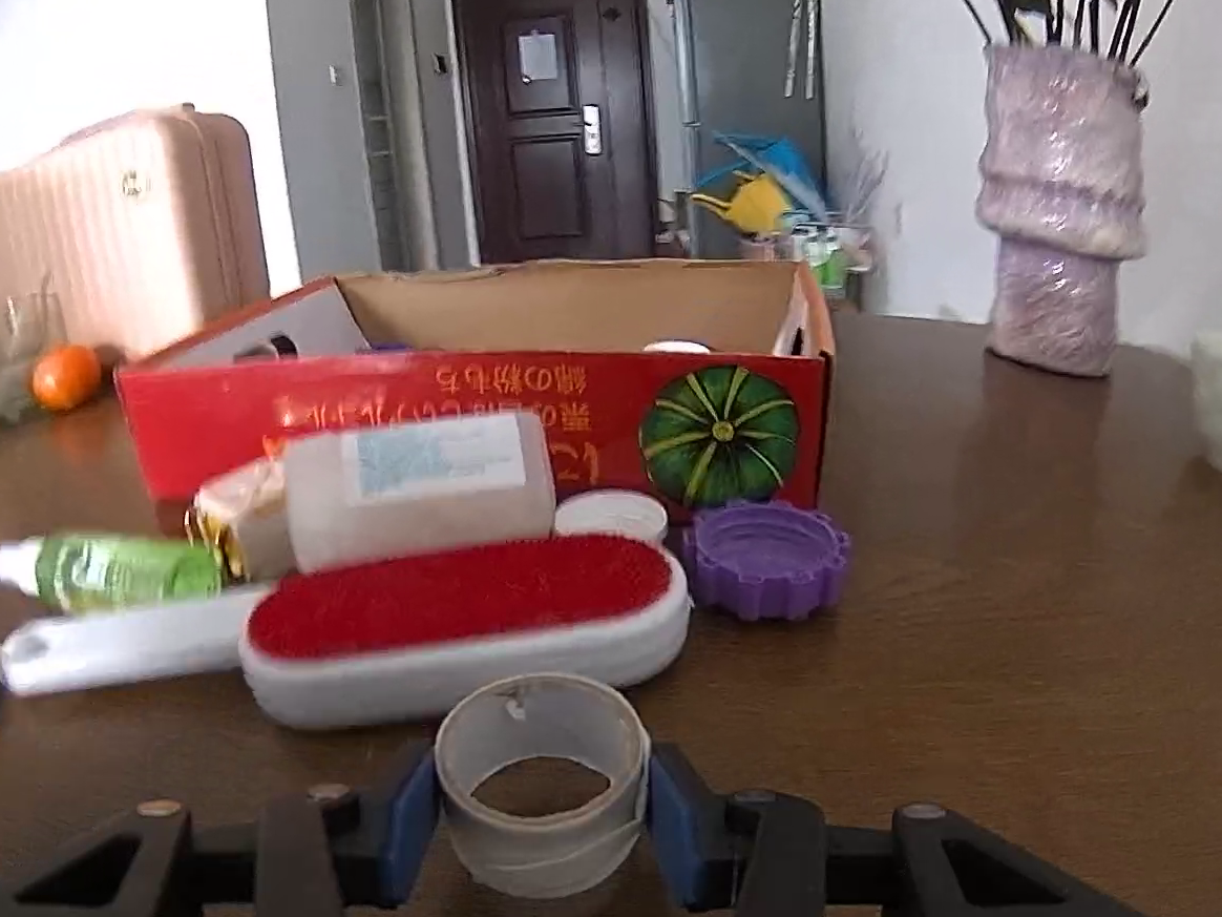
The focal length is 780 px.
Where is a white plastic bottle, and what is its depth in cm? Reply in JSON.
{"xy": [414, 484], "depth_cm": 23.2}
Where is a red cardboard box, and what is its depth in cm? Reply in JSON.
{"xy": [584, 434], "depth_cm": 28.8}
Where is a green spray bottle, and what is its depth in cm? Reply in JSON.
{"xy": [119, 569], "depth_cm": 25.2}
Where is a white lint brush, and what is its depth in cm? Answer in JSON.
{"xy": [465, 631], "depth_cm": 20.5}
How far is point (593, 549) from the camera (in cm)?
23.1
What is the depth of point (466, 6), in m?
3.796
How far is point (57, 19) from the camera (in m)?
2.167
